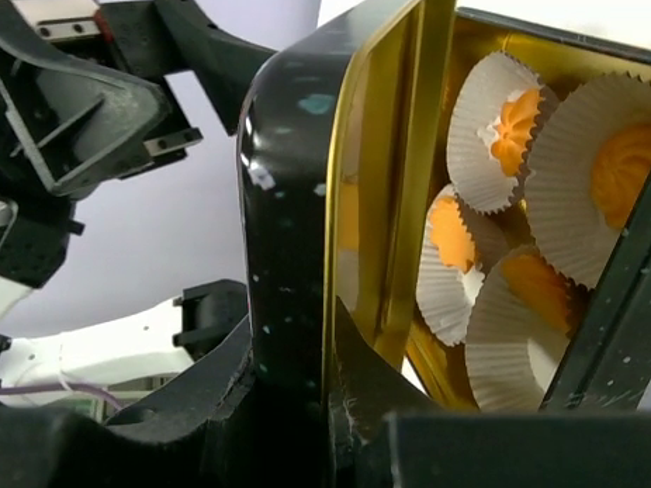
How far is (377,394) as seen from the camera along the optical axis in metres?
0.082

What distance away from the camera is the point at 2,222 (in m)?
0.405

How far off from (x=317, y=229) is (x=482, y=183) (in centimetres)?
23.1

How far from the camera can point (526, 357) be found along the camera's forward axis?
0.261 metres

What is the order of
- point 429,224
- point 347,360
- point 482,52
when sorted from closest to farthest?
point 347,360 → point 482,52 → point 429,224

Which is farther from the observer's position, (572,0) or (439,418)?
(572,0)

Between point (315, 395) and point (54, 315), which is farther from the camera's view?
point (54, 315)

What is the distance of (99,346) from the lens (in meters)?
0.534

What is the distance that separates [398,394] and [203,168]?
75.2cm

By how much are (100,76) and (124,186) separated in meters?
0.562

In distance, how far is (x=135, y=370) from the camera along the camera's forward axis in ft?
1.744

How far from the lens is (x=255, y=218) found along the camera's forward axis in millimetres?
78

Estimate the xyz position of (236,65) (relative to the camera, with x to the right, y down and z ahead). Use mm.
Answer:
(-53, -106, 328)

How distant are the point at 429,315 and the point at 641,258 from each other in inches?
6.51

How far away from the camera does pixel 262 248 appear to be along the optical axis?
80 millimetres

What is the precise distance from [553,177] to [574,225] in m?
0.025

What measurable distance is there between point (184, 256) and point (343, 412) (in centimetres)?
81.5

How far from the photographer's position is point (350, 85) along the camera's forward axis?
79 millimetres

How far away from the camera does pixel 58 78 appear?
10.52 inches

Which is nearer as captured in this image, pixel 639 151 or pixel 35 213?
pixel 639 151

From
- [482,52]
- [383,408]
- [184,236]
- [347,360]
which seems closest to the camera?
[383,408]

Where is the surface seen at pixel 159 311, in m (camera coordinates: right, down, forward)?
(-0.163, 0.066, 0.545)

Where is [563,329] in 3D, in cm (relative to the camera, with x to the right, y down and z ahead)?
(9.8, 3.5, 23.0)
